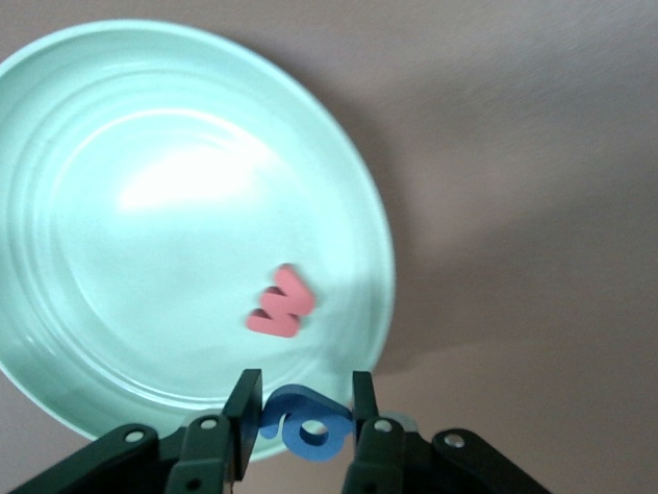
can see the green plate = 1
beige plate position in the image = not found
